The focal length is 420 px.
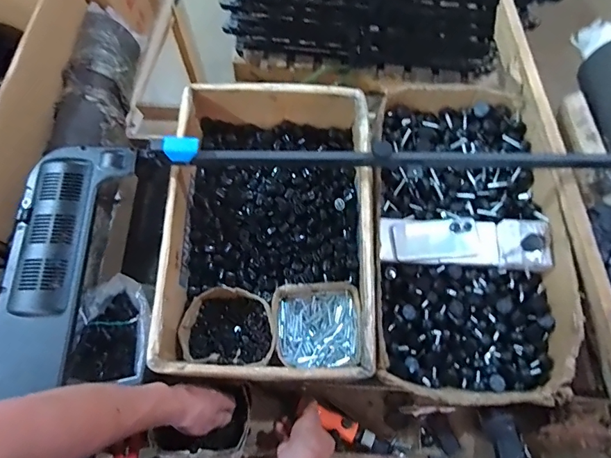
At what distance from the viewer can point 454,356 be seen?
73.8 cm

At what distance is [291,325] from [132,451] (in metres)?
0.349

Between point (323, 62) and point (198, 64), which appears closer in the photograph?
point (198, 64)

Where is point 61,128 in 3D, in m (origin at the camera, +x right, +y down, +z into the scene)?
(-0.442, -0.182, 0.760)

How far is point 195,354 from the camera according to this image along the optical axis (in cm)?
74.8

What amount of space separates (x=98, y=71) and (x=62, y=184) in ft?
0.893

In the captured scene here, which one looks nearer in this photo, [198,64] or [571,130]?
[571,130]

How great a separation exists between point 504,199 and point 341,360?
0.451 m

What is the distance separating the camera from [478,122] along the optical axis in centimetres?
87.6

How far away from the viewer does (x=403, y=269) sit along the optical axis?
787 millimetres

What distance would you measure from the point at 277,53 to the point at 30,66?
1.186 meters

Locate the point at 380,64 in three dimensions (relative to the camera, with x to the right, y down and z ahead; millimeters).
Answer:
(301, -666, 1714)

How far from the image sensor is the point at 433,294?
77.5 centimetres

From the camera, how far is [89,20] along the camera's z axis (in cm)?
83.0

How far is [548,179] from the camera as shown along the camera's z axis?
0.778 meters

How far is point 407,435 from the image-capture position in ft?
2.590

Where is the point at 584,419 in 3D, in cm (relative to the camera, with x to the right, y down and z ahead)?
(52.8, 36.1, 80.8)

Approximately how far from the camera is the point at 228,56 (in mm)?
1713

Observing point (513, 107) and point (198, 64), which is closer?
point (513, 107)

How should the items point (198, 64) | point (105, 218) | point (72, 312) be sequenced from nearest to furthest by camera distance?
point (72, 312) → point (105, 218) → point (198, 64)

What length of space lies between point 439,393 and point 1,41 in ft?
3.595

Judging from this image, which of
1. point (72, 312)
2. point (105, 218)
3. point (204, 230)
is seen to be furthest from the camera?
point (204, 230)

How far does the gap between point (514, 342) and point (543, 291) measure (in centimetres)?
11.2
